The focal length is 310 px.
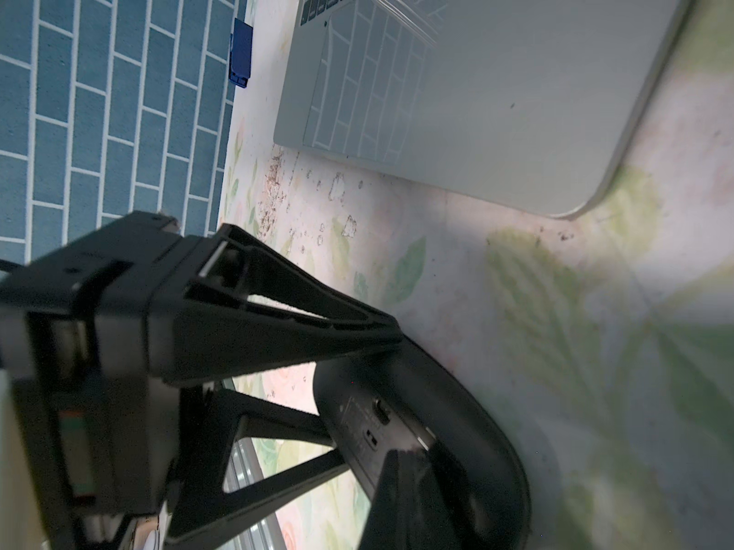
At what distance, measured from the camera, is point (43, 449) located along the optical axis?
0.268 feet

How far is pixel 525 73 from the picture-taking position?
9.5cm

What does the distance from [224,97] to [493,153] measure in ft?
2.332

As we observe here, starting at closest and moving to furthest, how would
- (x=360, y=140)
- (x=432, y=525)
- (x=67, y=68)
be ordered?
(x=432, y=525) < (x=360, y=140) < (x=67, y=68)

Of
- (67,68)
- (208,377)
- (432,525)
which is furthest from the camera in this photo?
(67,68)

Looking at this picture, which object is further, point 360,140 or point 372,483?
point 360,140

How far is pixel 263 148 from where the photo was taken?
1.273 feet

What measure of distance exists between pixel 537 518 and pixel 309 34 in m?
0.319

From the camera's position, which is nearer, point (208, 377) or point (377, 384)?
point (208, 377)

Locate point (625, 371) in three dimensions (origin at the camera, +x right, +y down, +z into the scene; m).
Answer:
(0.066, 0.023, 0.071)

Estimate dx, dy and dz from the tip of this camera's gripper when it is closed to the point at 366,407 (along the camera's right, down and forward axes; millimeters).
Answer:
(-10, -4, 30)

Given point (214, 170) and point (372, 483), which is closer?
point (372, 483)

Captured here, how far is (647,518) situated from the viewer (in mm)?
64

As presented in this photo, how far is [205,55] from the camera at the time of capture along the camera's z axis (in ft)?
2.082

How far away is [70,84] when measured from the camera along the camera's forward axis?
1.842ft

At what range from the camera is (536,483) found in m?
0.087

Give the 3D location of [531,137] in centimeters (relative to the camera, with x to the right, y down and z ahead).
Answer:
(5.1, -3.9, 9.1)

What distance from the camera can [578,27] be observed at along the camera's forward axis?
8.3 cm

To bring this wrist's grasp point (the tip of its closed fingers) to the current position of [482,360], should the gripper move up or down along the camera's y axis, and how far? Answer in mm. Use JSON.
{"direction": "up", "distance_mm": 25}

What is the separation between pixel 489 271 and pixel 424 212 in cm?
4.4

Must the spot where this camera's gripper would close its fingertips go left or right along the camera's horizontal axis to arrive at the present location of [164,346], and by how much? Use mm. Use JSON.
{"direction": "left", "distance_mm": 59}

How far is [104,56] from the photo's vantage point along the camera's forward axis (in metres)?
0.573

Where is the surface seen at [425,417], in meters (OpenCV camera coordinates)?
(0.021, 0.046, 0.103)

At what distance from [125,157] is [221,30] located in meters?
0.286

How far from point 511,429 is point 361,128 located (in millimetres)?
159

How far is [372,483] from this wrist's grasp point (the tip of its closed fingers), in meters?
0.032

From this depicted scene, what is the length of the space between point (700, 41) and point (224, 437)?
0.189m
